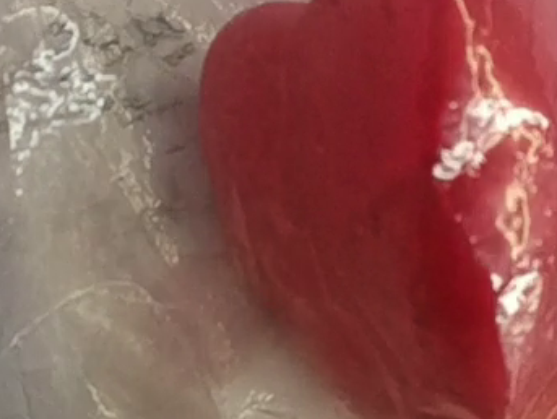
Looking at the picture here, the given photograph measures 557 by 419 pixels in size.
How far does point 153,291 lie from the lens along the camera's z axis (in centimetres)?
9.6

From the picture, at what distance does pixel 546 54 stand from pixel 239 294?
65mm

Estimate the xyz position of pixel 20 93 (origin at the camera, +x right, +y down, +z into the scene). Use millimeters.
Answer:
(-47, -22, 91)

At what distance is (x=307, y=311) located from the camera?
0.275 feet

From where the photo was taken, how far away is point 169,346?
94 millimetres

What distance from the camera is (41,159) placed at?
92 millimetres

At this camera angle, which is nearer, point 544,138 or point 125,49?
point 544,138

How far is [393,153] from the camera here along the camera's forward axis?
2.65 inches

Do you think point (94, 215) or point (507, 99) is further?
point (94, 215)

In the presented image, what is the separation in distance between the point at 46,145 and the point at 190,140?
0.028 m

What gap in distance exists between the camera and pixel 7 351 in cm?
8.5

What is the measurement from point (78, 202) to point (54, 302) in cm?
1.8

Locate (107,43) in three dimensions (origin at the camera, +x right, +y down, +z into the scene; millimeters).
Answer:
(-33, -33, 100)

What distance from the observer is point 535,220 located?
0.065 meters

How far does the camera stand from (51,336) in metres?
0.088

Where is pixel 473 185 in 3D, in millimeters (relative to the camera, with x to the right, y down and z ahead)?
(23, -3, 63)

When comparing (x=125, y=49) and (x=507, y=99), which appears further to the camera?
(x=125, y=49)

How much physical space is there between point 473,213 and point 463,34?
0.076 feet

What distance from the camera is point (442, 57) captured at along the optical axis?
65 mm

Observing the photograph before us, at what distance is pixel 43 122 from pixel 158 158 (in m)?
0.023

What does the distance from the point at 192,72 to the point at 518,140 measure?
0.067 m
